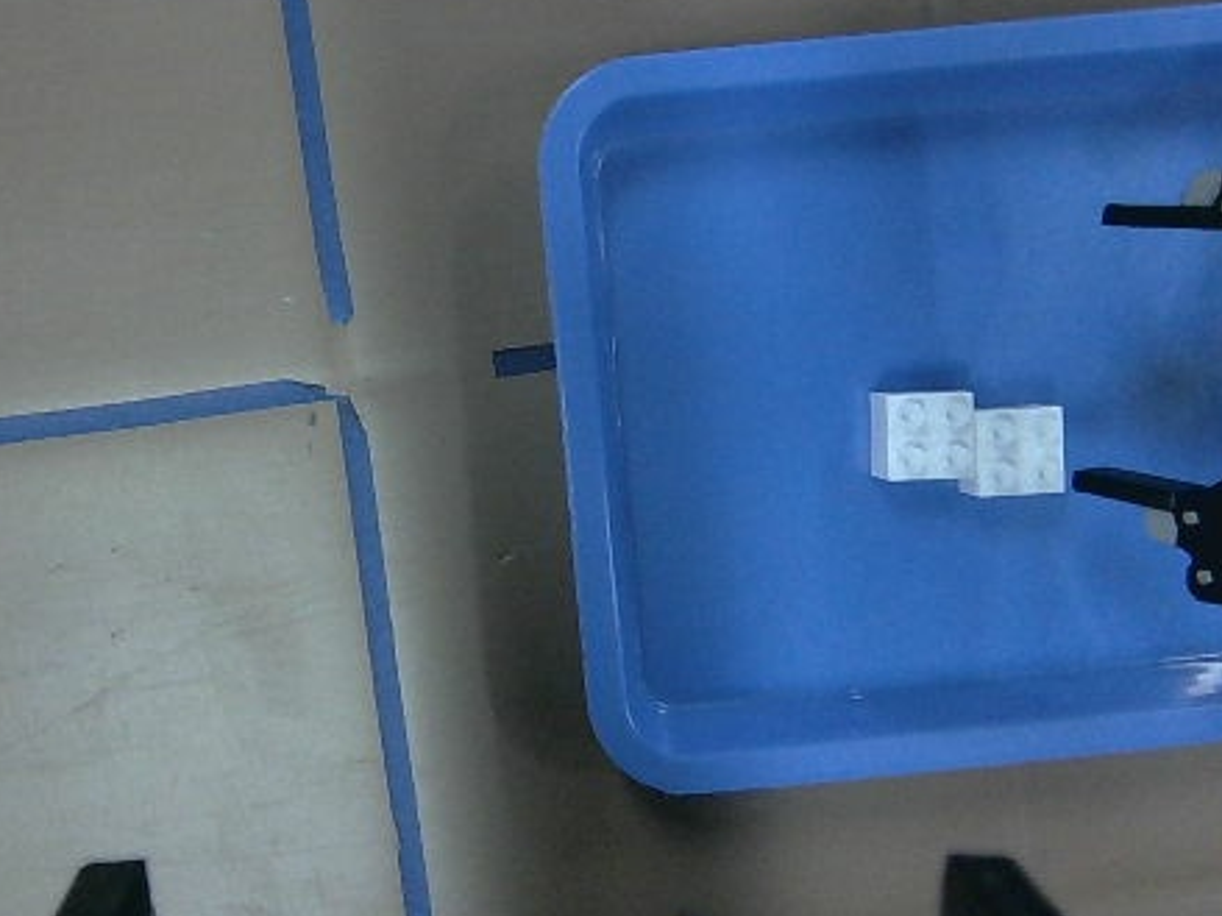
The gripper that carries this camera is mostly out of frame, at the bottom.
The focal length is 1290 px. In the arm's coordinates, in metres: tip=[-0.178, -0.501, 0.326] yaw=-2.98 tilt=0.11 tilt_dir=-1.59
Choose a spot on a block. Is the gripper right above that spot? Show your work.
Block: pixel (925, 438)
Spot straight below the gripper: (476, 553)
Error right in the picture ≈ 0.165 m
Error up in the picture ≈ 0.042 m
Picture right, in the arm's axes = (cos(yaw), sin(yaw)) = (cos(-2.98), sin(-2.98)) = (-0.987, -0.161)
Picture up, in the arm's axes = (-sin(yaw), cos(yaw)) = (0.161, -0.987)
Move = error right × picture right + error up × picture up = 0.165 × (-0.987, -0.161) + 0.042 × (0.161, -0.987) = (-0.156, -0.068) m
Target = tip + move = (-0.178, -0.501) + (-0.156, -0.068) = (-0.334, -0.569) m
Length of the move = √((-0.156)² + (-0.068)²) = 0.170 m
Lined up (within 0.02 m)? 0.170 ≥ 0.02, so no
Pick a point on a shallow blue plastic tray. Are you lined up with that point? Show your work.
Shallow blue plastic tray: pixel (794, 229)
Spot straight below the gripper: (476, 553)
Error right in the picture ≈ 0.122 m
Error up in the picture ≈ 0.122 m
Picture right, in the arm's axes = (cos(yaw), sin(yaw)) = (cos(-2.98), sin(-2.98)) = (-0.987, -0.161)
Picture up, in the arm's axes = (-sin(yaw), cos(yaw)) = (0.161, -0.987)
Move = error right × picture right + error up × picture up = 0.122 × (-0.987, -0.161) + 0.122 × (0.161, -0.987) = (-0.101, -0.140) m
Target = tip + move = (-0.178, -0.501) + (-0.101, -0.140) = (-0.279, -0.641) m
Length of the move = √((-0.101)² + (-0.140)²) = 0.173 m
Lined up (within 0.02 m)? 0.173 ≥ 0.02, so no
